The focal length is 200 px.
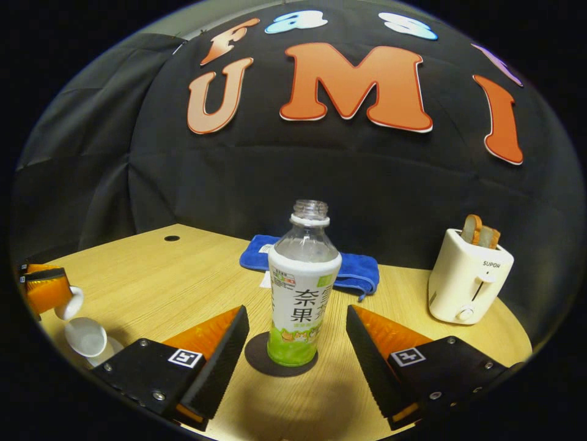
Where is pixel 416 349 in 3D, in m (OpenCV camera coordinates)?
(0.062, 0.073, 0.062)

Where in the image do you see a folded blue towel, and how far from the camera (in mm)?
[358,269], 390 mm

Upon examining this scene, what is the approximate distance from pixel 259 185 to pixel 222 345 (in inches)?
17.84

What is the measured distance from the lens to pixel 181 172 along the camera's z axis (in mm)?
570

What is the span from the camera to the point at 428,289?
0.34 metres

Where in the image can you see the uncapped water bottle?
[302, 294]

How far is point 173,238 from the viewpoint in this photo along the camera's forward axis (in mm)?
538

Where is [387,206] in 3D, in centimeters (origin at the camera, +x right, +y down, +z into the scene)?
(21.0, -3.7, 39.9)

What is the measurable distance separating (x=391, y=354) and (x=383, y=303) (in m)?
0.30

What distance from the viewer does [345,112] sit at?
0.35 m

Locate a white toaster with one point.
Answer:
[468,282]

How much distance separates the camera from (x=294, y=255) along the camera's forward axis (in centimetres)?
13.3

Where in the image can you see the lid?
[69,303]

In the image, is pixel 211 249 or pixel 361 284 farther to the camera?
pixel 211 249

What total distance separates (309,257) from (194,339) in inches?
3.89

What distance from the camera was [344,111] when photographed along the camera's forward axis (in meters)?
0.35

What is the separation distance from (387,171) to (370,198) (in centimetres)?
8.0

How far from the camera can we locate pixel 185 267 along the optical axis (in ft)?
1.29

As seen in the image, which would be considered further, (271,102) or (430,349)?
(271,102)

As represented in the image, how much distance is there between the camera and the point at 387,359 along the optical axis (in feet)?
0.21

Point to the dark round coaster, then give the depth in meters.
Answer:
(269, 364), 0.174 meters

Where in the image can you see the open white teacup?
(85, 336)

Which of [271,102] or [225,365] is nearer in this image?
[225,365]
